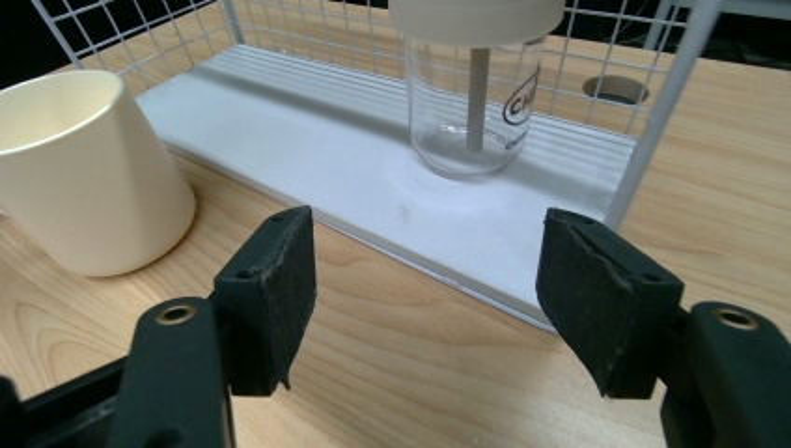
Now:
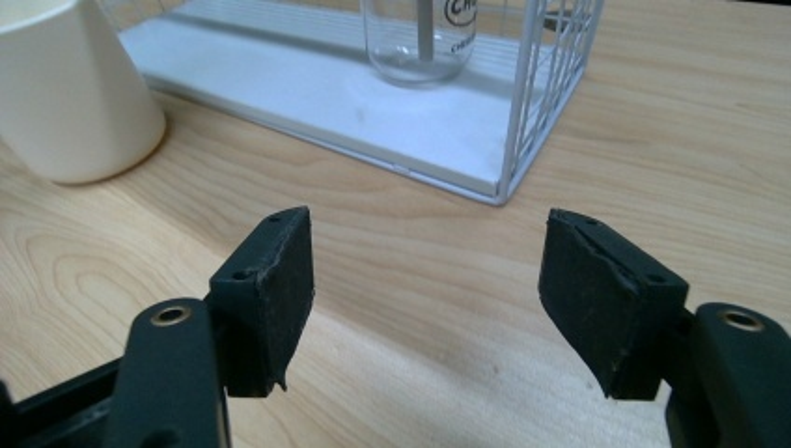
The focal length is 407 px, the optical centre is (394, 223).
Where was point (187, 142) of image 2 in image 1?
[217, 228]
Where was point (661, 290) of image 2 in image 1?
on the gripper
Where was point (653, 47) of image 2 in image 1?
[713, 128]
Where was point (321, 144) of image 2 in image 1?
[361, 241]
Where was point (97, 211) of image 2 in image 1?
[123, 313]
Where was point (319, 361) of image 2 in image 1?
out of view
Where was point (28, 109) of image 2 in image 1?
[57, 212]
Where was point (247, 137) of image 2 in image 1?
hidden
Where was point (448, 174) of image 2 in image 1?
[505, 296]
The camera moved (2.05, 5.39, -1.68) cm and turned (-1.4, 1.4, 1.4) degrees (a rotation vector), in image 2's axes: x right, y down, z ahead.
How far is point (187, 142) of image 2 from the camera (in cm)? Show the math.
Match in image 1: (217, 228)
Lens distortion: small
With the camera's turn undone = (217, 228) rotated by (1.4, -1.4, -1.4) degrees = (205, 223)
Parallax in y = 223 - 142 = 81 px
Pixels from centre = 223 - 223 = 0 px
Depth = (focal length * move down - pixels from centre * move ahead) / parallax = (407 * 5.39 - 0 * (-1.68)) / 81 = (2193.73 - 0) / 81 = 2193.73 / 81 = 27.1 cm
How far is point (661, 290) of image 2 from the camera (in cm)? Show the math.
Match in image 1: it moves with the camera, so can't triangulate
Estimated depth ≈ 6.8 cm
